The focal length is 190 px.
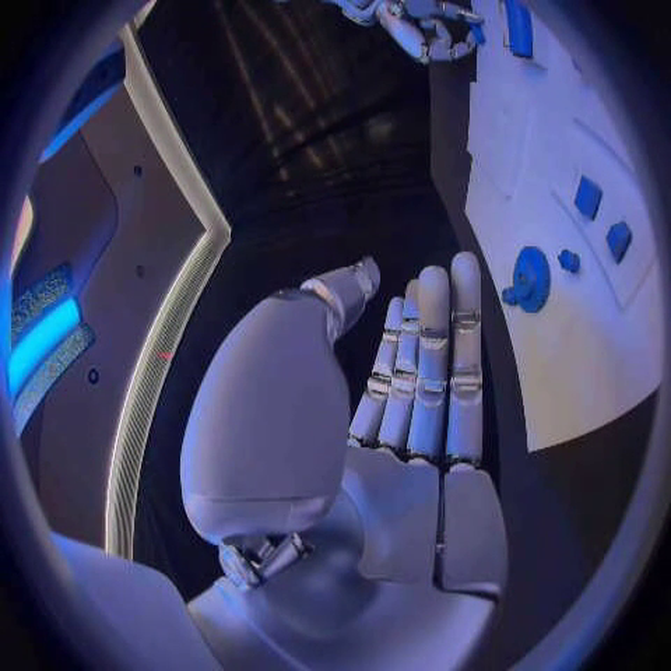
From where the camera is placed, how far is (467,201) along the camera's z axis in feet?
1.021

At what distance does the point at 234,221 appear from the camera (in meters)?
1.536

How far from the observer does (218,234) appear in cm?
144.0

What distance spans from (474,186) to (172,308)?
1.857 metres

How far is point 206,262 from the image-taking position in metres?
1.370

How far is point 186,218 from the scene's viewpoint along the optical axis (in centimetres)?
122.6

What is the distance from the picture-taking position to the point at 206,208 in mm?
1345

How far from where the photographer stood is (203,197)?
1.318 metres

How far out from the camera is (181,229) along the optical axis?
1201 millimetres

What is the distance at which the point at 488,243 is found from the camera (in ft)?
0.811

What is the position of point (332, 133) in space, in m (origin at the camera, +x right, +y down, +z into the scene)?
(-0.032, -0.853, 0.785)

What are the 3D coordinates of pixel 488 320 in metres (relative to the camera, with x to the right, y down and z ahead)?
(0.279, -0.022, 0.286)

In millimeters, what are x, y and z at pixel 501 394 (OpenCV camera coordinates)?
(262, 76, 232)
